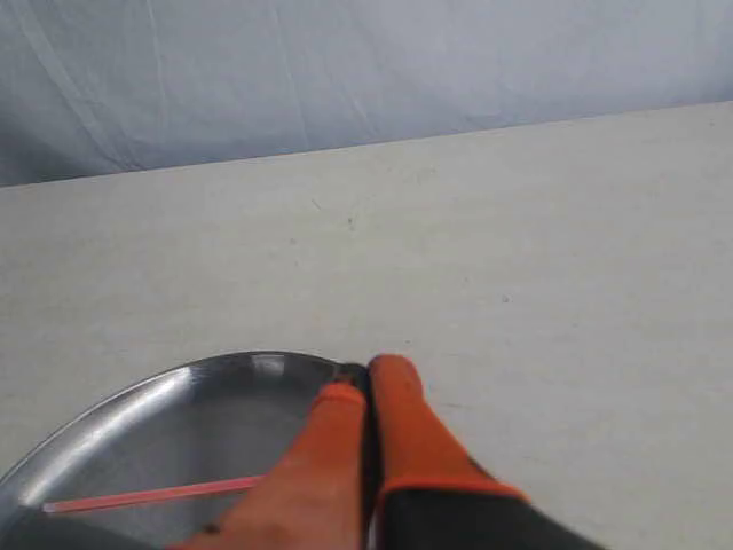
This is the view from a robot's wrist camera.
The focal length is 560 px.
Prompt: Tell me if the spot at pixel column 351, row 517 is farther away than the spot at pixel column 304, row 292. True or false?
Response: False.

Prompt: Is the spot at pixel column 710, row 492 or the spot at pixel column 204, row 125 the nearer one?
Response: It looks like the spot at pixel column 710, row 492 is nearer.

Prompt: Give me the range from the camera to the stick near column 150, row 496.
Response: 0.318 m from the camera.

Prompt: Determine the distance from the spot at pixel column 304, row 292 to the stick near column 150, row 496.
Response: About 0.186 m, straight-line.

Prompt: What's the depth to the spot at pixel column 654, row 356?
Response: 0.350 m or so.

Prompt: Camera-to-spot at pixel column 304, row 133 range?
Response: Estimated at 0.721 m.

